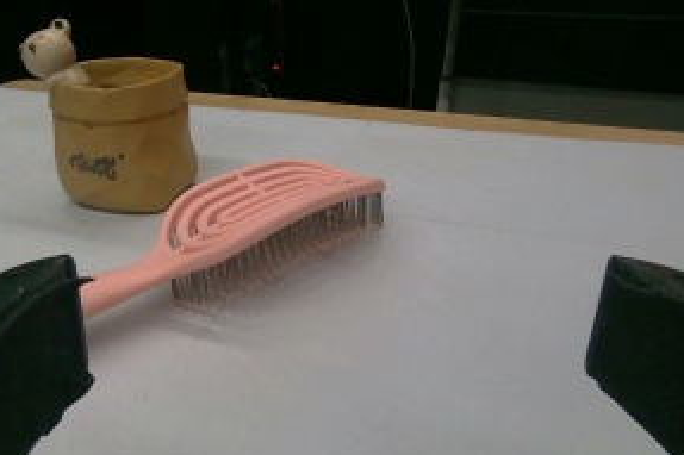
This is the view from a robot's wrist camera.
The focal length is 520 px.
1. I'm wondering whether the tan pouch-shaped holder is less wide than 41 mm. Answer in JSON.
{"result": false}
2. what depth is the pink hairbrush at
Measure in millimetres. Answer in JSON.
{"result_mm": 220}
